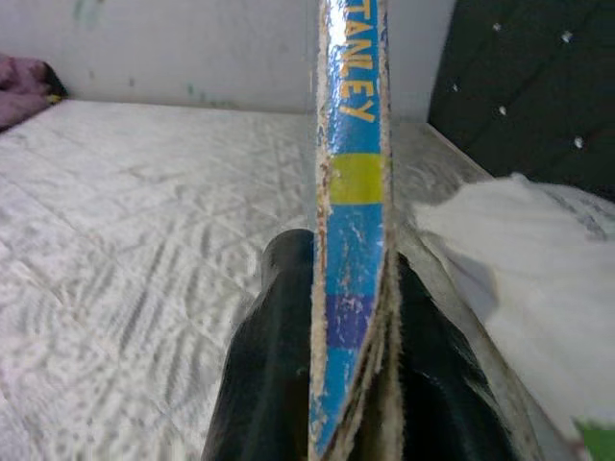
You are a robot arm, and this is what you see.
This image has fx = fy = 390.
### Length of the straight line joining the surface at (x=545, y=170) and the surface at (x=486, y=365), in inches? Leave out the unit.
21

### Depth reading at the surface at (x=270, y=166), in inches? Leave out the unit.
38

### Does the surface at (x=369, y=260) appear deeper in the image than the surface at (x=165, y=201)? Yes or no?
No

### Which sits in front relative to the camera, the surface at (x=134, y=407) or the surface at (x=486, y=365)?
surface at (x=134, y=407)

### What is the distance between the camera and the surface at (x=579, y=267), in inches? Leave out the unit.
18

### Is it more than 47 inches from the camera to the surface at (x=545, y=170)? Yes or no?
No

